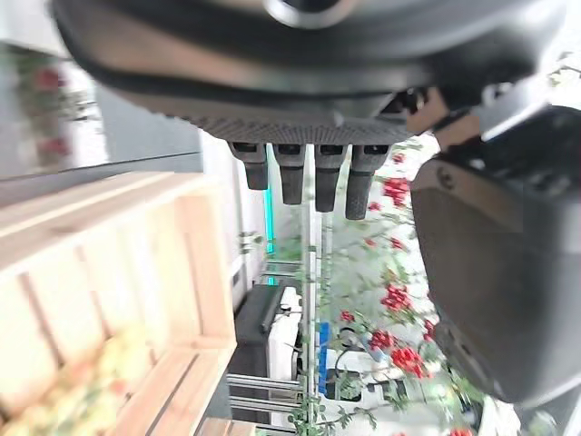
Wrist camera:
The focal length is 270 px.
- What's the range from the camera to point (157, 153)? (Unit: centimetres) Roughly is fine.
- Depth: 50 cm.
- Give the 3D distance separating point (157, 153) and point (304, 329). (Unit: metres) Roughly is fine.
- 0.70 m or so.
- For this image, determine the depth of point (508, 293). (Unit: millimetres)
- Looks like 61 mm.
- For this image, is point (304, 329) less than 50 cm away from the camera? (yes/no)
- no
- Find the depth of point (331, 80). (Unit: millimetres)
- About 49 mm from the camera.
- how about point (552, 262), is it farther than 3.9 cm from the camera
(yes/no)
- yes
